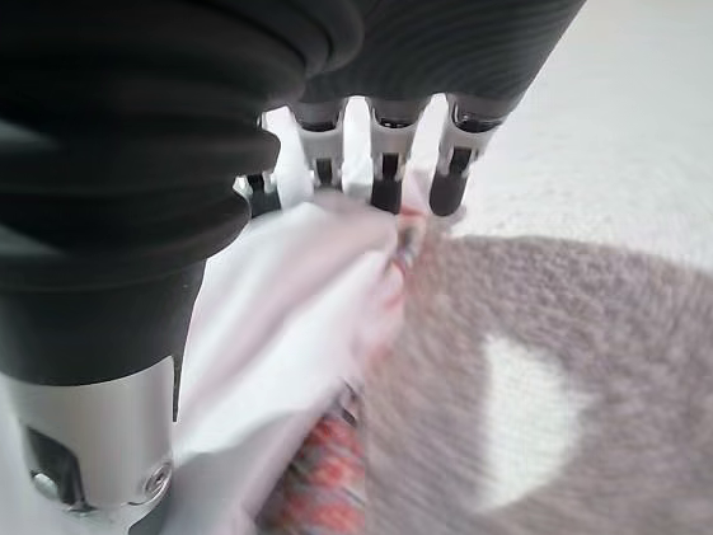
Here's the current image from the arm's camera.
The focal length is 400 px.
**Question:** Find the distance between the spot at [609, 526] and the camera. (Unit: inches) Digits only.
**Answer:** 3.5

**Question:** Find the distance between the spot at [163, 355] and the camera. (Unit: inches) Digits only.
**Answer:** 2.4

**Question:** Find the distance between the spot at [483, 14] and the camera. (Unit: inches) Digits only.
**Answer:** 3.2

